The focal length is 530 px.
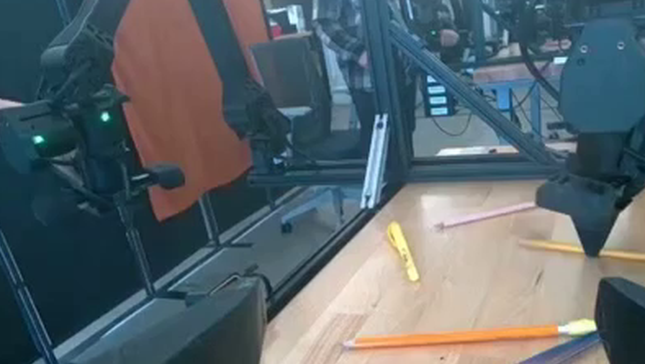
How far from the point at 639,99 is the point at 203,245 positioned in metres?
2.850

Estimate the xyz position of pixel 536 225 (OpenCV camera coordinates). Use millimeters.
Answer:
(241, 48, 575)

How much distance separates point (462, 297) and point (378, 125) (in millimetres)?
381

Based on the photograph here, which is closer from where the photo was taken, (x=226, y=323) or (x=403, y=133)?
(x=226, y=323)

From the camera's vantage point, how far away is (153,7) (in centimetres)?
278.4

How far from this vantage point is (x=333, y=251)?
0.625m

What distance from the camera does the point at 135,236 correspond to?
262.6cm

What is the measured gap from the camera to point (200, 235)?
9.858 feet

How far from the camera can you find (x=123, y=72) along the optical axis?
8.461 ft

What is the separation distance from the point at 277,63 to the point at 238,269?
3.682ft

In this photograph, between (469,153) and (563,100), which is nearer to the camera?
(563,100)

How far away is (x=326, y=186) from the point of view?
89.0cm

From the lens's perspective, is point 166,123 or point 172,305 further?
point 166,123

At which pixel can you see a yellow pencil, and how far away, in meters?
[626,258], 0.466 meters

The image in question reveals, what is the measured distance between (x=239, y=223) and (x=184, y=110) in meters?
0.781

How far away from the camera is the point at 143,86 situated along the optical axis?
2659 millimetres

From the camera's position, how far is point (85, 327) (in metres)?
2.430

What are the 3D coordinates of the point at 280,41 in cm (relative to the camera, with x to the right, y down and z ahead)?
(-21.2, -74.6, 296.5)
